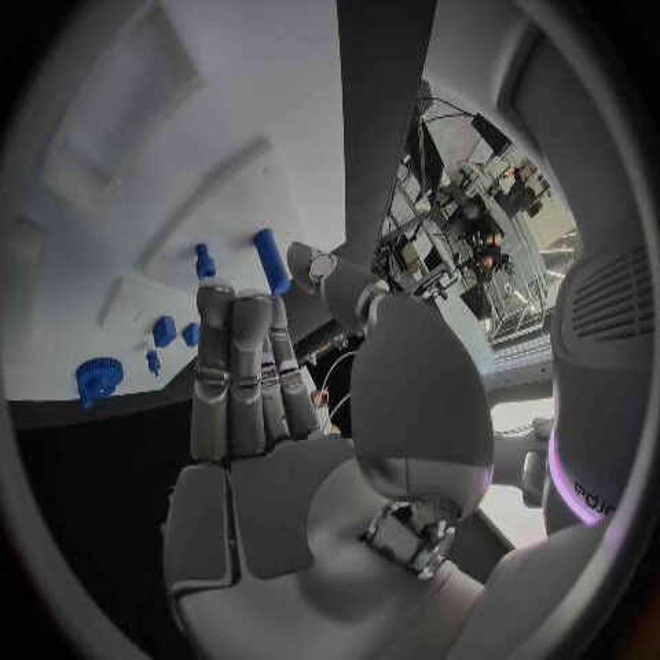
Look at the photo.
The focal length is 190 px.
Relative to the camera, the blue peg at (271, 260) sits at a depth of 12.7 centimeters.
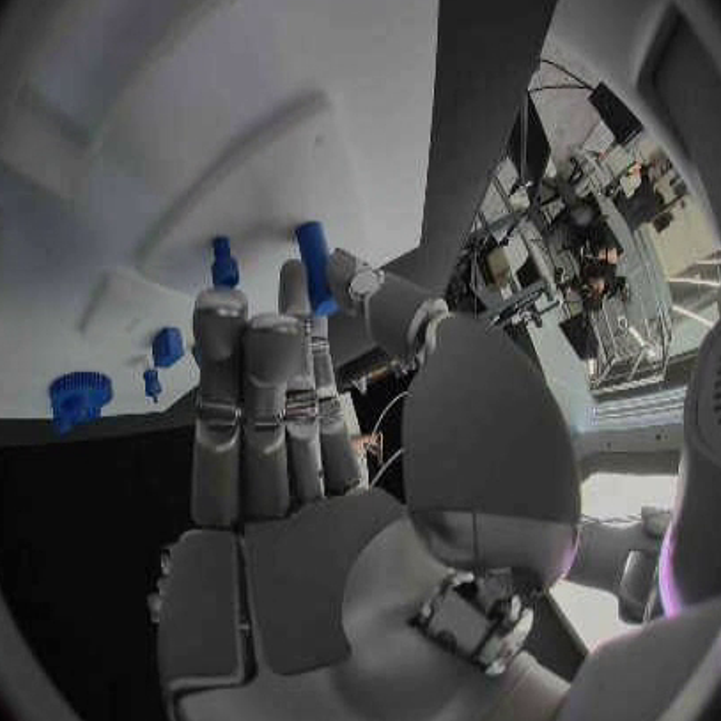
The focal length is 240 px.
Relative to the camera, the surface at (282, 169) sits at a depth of 8.5 centimeters.
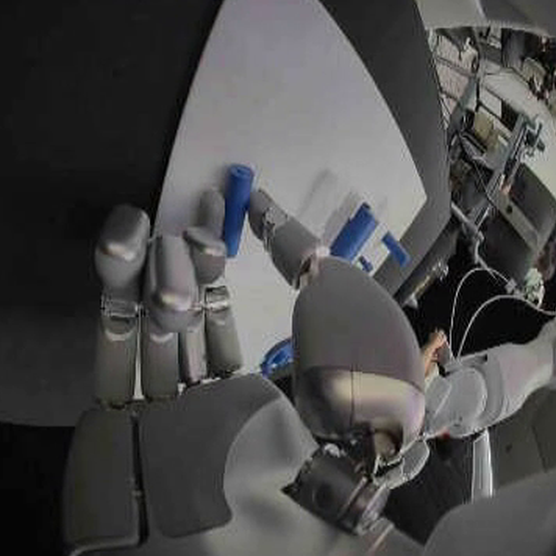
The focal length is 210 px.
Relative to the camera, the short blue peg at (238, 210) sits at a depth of 11.7 centimeters.
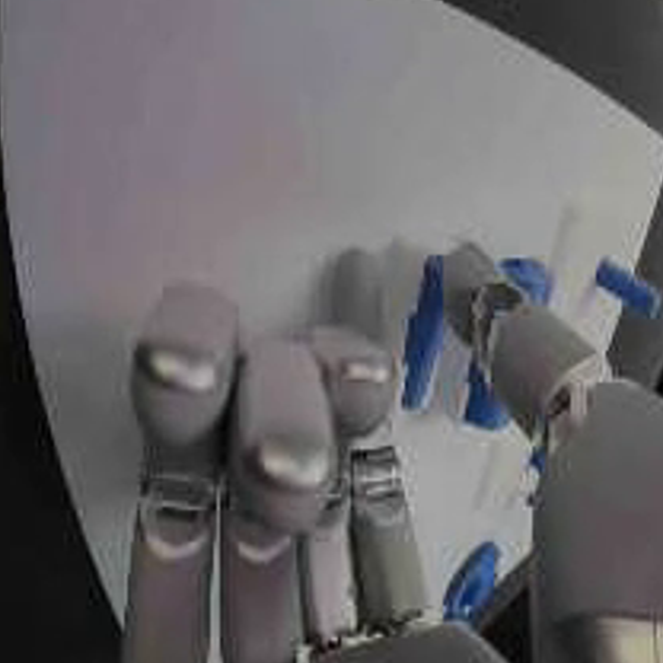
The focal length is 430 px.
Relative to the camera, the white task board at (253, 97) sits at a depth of 9.8 centimeters.
